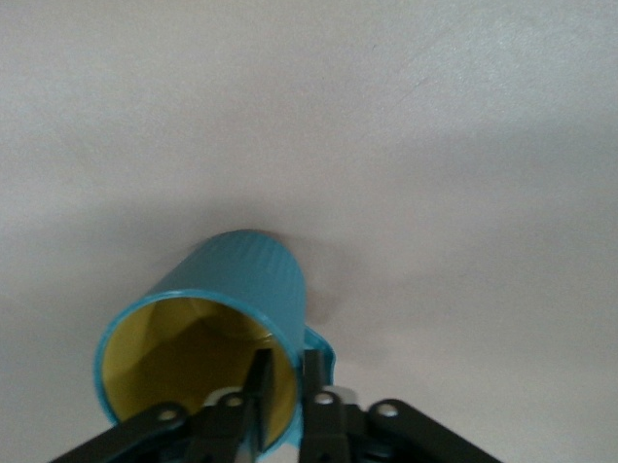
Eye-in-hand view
[request] Out of point (435, 390) and point (14, 69), which one is the farther away?
[reply] point (435, 390)
[request] distance from camera to the teal cup at (216, 323)? Answer in meters. Digits only.
[reply] 0.228
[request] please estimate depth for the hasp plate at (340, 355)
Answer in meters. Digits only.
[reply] Not visible.
